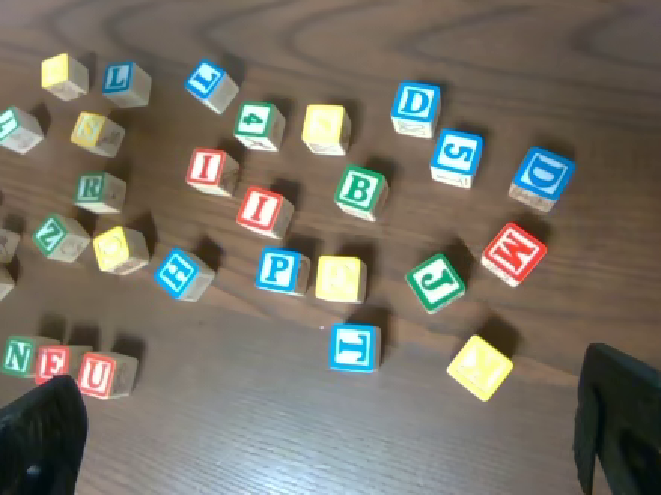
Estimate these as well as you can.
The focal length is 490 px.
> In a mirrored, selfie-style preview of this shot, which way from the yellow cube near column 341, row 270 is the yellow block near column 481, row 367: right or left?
left
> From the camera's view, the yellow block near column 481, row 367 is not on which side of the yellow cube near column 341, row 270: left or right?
left
